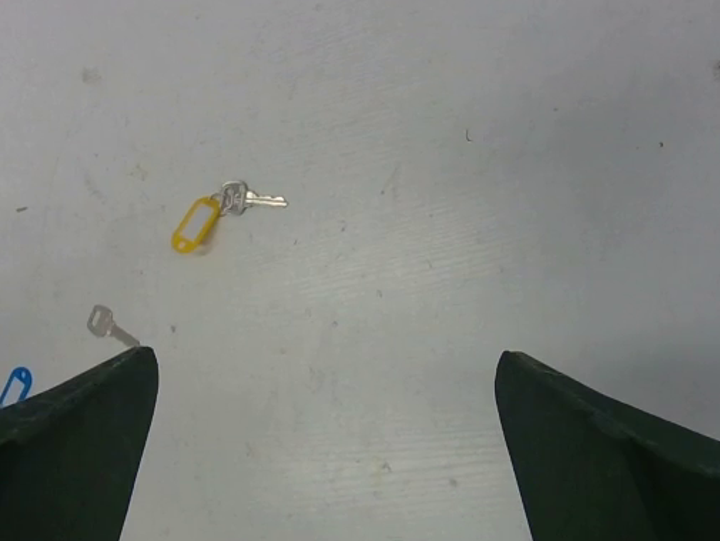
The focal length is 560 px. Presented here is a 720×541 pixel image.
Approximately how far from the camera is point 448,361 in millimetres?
366

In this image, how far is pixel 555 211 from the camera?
0.350 metres

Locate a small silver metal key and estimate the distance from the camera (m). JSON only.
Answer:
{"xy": [257, 200], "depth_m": 0.406}

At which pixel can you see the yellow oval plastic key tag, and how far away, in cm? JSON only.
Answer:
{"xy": [194, 226], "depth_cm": 41.3}

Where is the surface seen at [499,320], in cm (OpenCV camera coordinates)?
(8.8, 3.2, 35.8)

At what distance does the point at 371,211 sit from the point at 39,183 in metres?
0.295

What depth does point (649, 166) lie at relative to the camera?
33.7 cm

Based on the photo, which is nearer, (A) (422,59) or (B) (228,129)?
(A) (422,59)

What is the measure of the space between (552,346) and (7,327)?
17.42 inches

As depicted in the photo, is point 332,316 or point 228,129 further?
point 228,129

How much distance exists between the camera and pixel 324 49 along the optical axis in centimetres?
39.6

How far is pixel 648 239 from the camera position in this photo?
1.101 ft

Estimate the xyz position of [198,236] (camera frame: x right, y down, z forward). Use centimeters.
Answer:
(-11.9, -2.5, 41.0)

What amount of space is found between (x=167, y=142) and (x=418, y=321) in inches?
9.35

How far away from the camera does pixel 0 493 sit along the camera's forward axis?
0.075 m

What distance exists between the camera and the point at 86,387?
0.347 feet

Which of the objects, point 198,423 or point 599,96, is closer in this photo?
point 599,96

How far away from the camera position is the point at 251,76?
0.412 meters

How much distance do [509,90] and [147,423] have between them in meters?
0.308
